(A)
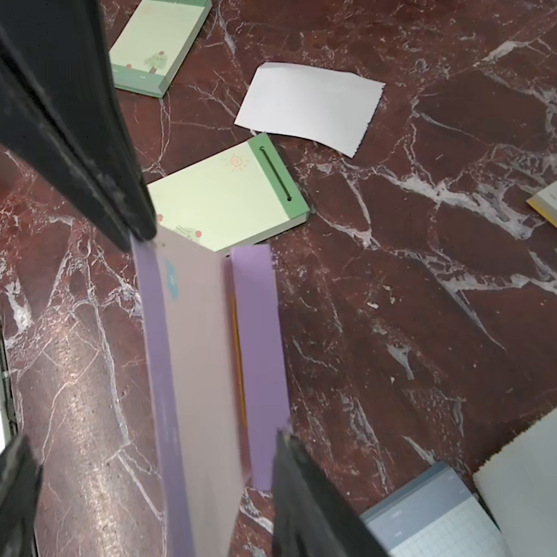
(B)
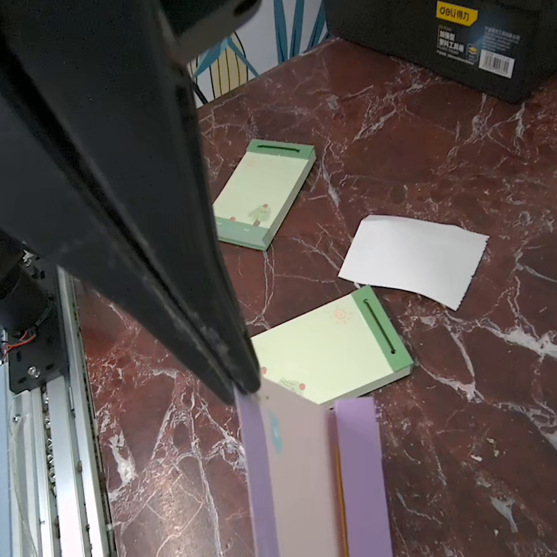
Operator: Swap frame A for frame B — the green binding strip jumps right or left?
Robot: right
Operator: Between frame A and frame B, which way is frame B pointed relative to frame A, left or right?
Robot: left
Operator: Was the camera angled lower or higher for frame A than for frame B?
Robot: lower
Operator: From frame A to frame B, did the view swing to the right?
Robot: no
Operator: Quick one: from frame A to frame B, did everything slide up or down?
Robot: down
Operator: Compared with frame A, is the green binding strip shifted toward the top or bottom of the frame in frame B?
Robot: bottom
